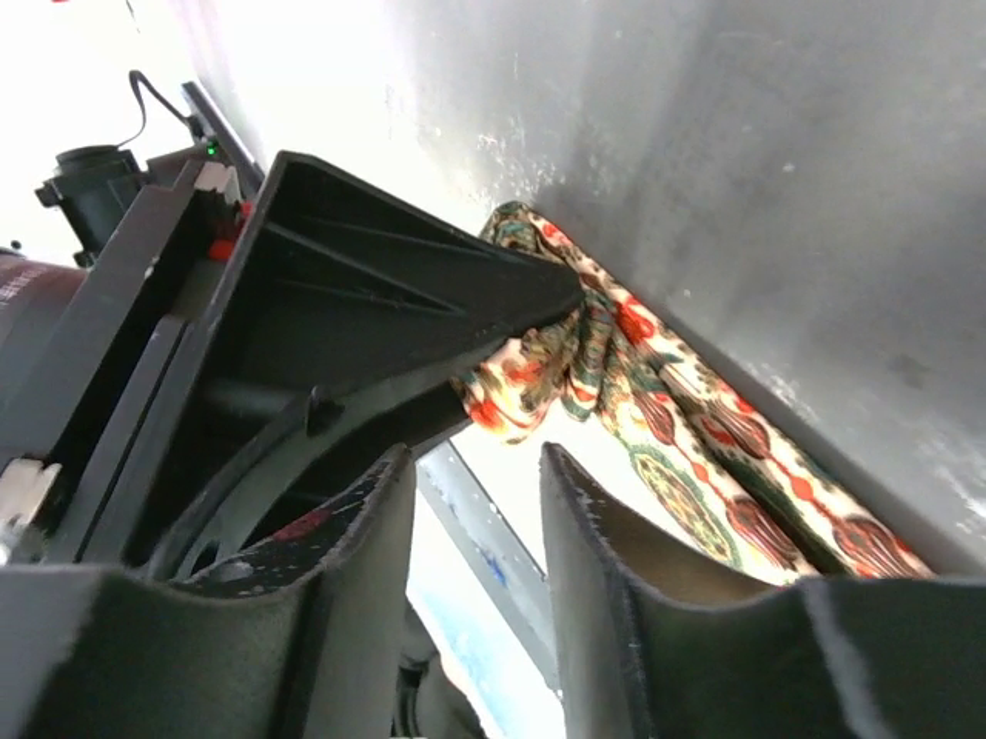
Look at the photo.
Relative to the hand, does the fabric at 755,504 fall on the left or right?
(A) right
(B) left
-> (A) right
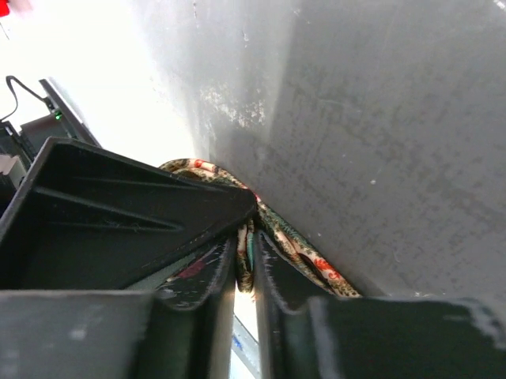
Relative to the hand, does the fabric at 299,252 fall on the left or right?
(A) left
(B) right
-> (B) right
